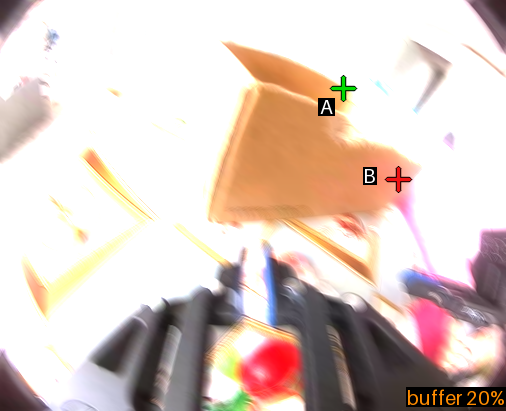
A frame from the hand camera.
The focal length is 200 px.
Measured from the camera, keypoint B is 7.2in away.
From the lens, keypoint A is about 11.9in away.
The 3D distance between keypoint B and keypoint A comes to 9.0in.
